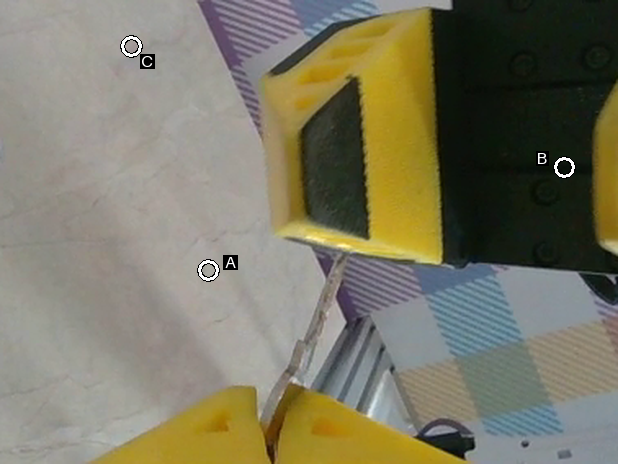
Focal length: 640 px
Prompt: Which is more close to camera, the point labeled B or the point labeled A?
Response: the point labeled B

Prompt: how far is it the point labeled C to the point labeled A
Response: 205 mm

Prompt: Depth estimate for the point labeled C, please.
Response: 539 mm

